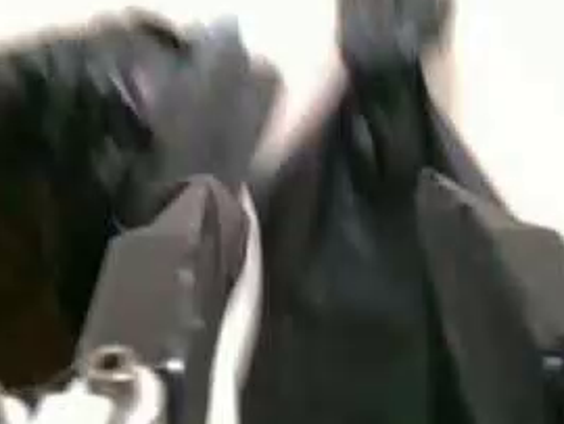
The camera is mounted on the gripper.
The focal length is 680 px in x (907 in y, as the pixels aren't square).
> Q: distance between the surface at (312, 115) and the surface at (427, 349)?
(a) 11.9 inches
(b) 2.9 inches
(c) 5.9 inches
(c)
> Let me check the distance from the surface at (420, 397) to the surface at (278, 285).
(a) 6.5 inches
(b) 10.6 inches
(c) 4.0 inches
(c)
> Say whether the surface at (312, 115) is located less than 10 inches from the camera that shot this.
(a) No
(b) Yes
(a)
> Give the depth of the surface at (420, 397) relative to the camera.
(a) 35.3 inches
(b) 16.4 inches
(c) 24.1 inches
(b)
> Has the surface at (427, 349) got more than 30 inches of space between it and the camera?
(a) Yes
(b) No
(b)
> Roughly how far is the surface at (477, 161) from the surface at (416, 351) in the actual scene?
(a) 4.2 inches
(b) 9.0 inches
(c) 19.4 inches
(d) 41.7 inches
(a)
